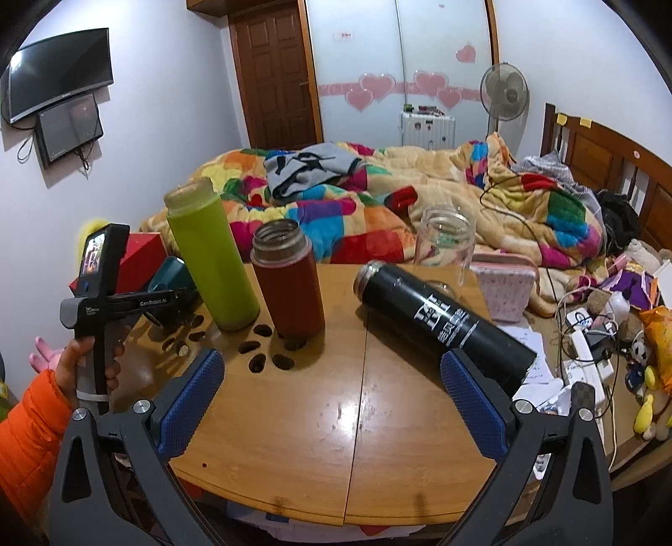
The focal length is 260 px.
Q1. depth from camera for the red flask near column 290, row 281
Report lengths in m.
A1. 0.234 meters.

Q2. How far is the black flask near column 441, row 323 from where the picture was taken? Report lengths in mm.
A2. 217 millimeters.

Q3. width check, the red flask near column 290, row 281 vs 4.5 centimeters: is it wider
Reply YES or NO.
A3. YES.

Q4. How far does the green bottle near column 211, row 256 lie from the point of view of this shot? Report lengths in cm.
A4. 24.5 centimeters.

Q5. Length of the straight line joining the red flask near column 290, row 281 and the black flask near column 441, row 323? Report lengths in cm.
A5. 14.3 centimeters.

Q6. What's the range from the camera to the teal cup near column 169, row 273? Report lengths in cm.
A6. 31.0 centimeters.

